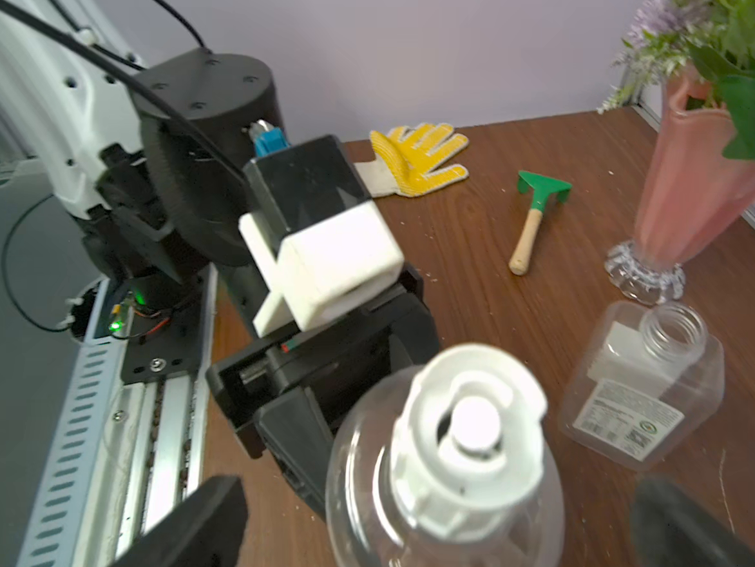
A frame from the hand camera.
Gripper fingertips — closer to the ribbed white nozzle cap or the square labelled bottle?
a: the square labelled bottle b: the ribbed white nozzle cap
b
